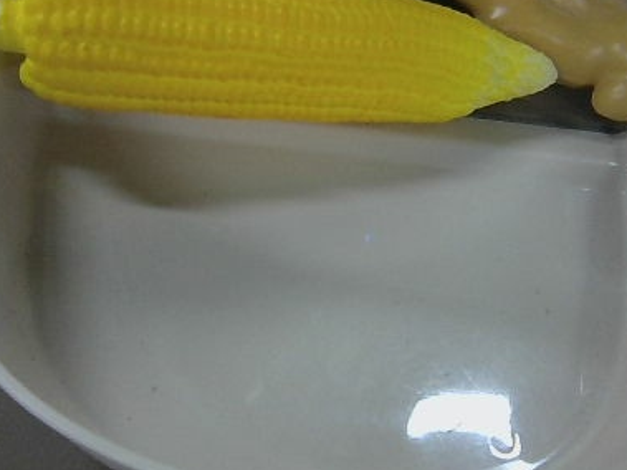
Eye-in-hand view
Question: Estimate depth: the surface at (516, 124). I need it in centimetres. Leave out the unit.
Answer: 28.6

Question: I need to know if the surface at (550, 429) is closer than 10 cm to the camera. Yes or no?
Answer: No.

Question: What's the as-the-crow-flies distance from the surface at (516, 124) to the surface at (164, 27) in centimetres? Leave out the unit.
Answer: 13.6

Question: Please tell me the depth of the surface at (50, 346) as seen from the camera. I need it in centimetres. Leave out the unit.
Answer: 23.1

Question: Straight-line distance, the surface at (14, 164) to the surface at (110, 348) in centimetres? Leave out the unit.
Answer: 6.7

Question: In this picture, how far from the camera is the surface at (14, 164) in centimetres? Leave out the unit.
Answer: 24.6

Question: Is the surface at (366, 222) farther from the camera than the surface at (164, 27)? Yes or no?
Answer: Yes.

